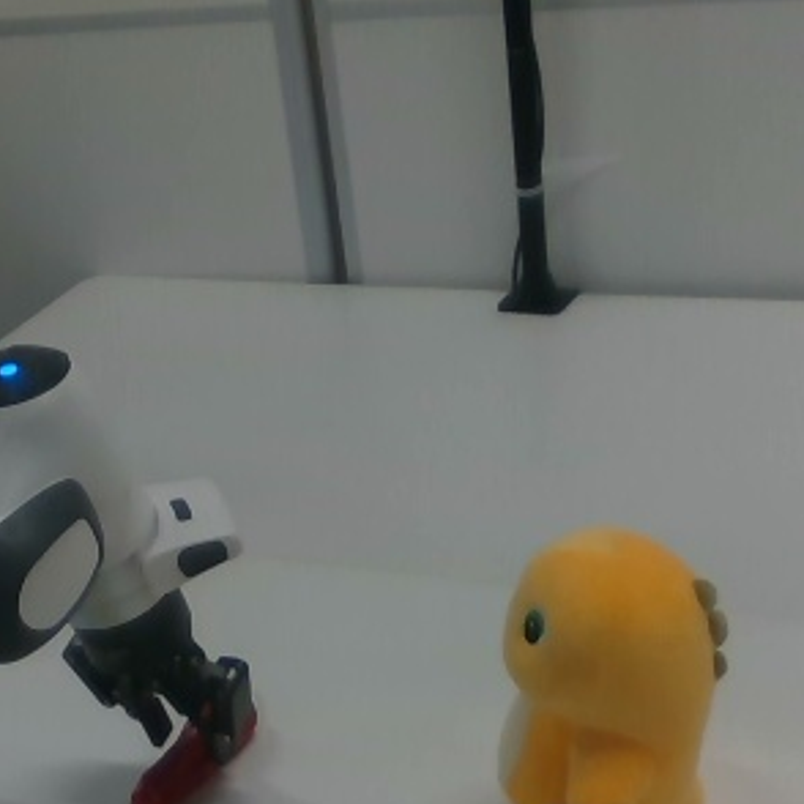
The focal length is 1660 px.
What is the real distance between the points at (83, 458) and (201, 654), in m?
0.201
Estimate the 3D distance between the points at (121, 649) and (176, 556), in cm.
7.7
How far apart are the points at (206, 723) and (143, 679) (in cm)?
5.2
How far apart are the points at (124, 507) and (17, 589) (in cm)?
11.4
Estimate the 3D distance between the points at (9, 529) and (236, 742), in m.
0.316
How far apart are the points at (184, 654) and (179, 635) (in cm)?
1.7
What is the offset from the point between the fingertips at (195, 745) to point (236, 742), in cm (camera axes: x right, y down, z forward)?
3.1, -0.3, -2.6
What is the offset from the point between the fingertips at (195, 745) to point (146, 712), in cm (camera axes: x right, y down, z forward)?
-3.4, -2.4, -1.4
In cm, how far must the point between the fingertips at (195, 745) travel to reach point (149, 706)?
4.5
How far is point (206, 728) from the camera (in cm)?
114.1
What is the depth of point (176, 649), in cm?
108.2
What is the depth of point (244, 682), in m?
1.111
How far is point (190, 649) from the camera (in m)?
1.094
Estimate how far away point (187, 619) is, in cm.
108.9
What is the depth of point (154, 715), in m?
1.192
